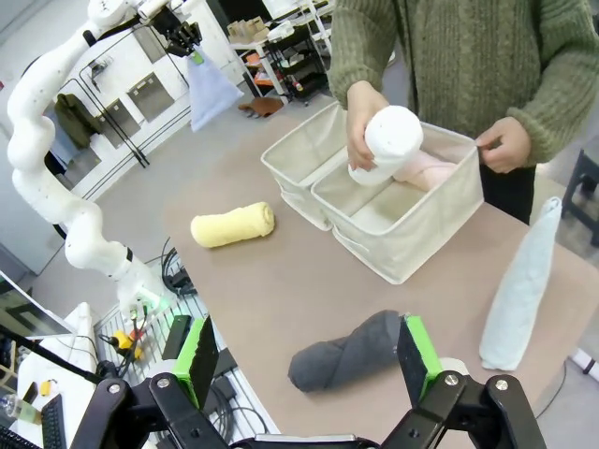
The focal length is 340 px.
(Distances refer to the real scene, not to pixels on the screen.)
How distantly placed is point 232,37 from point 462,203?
352.9 cm

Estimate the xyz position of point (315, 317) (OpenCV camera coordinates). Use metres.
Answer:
(0.029, 0.164, 0.642)

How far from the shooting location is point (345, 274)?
67.8 centimetres

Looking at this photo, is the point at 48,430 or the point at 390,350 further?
the point at 48,430

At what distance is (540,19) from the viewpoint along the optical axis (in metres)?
0.406

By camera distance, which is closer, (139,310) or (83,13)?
(139,310)

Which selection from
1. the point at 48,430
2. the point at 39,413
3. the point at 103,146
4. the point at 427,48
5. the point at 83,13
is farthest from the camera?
the point at 103,146

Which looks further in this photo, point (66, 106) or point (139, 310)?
point (66, 106)

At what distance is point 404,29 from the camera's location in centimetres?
62.6

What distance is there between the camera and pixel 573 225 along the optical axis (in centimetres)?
136.8

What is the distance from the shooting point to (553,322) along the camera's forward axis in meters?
0.439

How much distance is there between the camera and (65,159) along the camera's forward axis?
138.00 inches

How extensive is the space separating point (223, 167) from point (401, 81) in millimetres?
2344

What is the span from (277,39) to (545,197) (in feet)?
8.466

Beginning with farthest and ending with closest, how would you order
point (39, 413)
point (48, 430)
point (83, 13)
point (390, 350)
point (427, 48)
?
point (83, 13) → point (39, 413) → point (48, 430) → point (427, 48) → point (390, 350)

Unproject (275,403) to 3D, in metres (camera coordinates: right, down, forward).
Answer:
(-0.045, 0.307, 0.557)

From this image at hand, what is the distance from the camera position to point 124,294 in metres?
0.998

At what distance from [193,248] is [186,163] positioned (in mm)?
2735

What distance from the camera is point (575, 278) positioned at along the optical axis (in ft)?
1.511

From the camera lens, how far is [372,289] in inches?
24.82

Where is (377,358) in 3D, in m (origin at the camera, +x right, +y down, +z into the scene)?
(0.117, 0.192, 0.483)

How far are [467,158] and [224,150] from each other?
2972 mm

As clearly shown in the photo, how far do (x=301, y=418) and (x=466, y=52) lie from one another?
0.740 m
